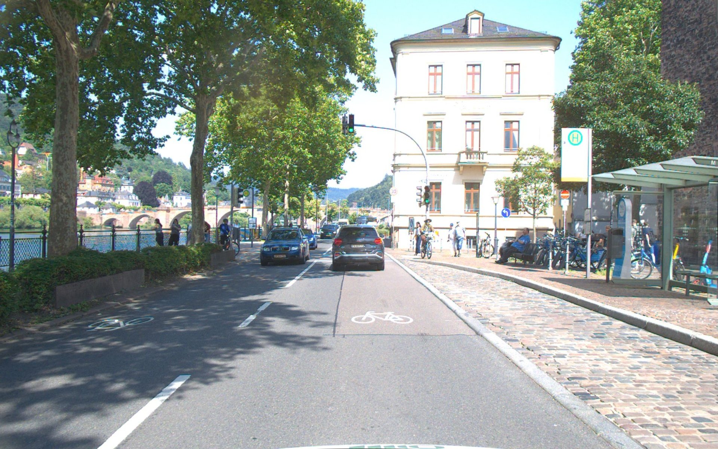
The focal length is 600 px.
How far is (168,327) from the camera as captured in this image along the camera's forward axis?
9.40m

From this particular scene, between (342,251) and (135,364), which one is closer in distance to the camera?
(135,364)

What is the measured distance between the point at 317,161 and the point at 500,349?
148ft

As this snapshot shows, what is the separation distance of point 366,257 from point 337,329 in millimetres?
10742

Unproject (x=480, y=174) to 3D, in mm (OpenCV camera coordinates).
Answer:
(8119, -3088, 42389)

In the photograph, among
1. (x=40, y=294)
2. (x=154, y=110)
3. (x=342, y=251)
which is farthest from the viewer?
(x=154, y=110)

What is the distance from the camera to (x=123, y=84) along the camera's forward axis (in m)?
22.2

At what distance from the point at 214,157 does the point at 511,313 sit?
4115cm

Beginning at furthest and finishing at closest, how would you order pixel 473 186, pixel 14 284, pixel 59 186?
1. pixel 473 186
2. pixel 59 186
3. pixel 14 284

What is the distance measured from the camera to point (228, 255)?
2573 cm

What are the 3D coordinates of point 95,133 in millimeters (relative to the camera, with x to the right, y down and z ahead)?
(-10287, -3165, 23019)

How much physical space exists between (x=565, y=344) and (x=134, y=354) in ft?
17.5

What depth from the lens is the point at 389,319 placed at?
381 inches

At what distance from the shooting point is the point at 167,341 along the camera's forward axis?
8.20 metres

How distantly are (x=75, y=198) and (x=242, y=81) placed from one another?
19.8 ft

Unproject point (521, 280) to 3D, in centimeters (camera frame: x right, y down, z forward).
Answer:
(396, 143, 1526)

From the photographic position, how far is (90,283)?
12.5 m

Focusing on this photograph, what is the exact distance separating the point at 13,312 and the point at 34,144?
18761 mm

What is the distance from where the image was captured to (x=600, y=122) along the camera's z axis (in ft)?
55.5

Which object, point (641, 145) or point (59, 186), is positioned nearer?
point (59, 186)

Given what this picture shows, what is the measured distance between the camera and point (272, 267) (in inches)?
886

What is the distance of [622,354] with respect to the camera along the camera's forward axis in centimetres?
696

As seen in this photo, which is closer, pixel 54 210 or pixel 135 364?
pixel 135 364
